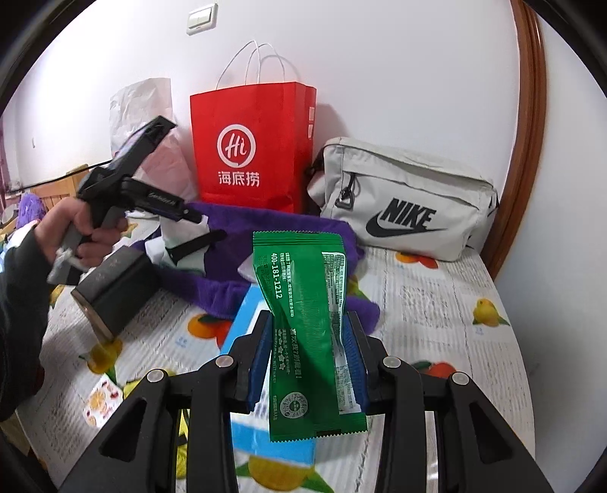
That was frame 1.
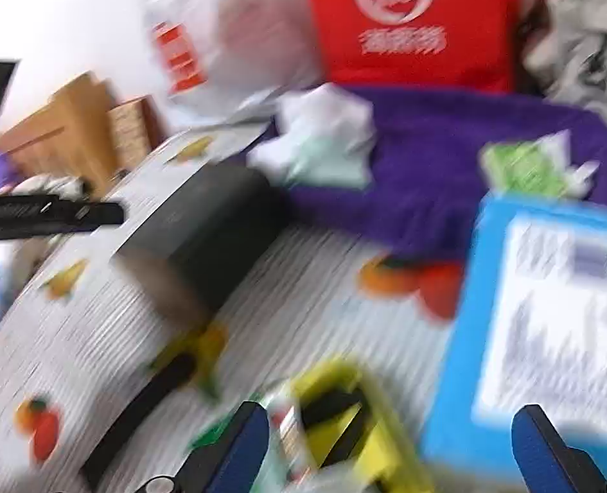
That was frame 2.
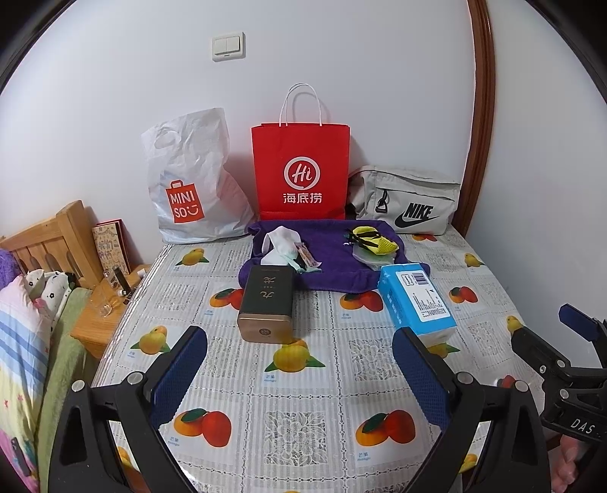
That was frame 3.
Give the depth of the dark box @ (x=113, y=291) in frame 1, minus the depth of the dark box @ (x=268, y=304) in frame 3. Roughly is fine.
-0.13 m

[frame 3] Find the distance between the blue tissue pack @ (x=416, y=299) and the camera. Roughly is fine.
around 0.34 m

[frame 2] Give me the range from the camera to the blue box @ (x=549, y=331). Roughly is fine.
around 0.14 m

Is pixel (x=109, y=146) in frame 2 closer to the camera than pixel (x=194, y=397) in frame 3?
no

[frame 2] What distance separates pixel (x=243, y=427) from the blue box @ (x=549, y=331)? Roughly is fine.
around 0.13 m

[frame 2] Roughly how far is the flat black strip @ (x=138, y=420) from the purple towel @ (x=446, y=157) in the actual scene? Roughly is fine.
around 0.33 m

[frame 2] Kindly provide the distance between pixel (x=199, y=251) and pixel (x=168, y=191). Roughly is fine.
around 0.24 m

